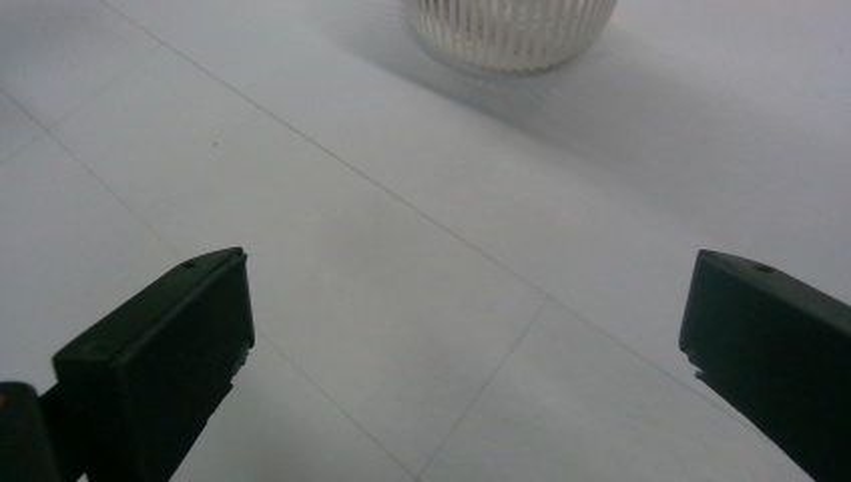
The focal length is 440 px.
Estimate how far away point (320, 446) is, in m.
0.18
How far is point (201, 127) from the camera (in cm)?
26.0
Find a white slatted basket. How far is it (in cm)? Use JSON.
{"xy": [514, 35], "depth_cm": 22.4}
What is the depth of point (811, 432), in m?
0.07
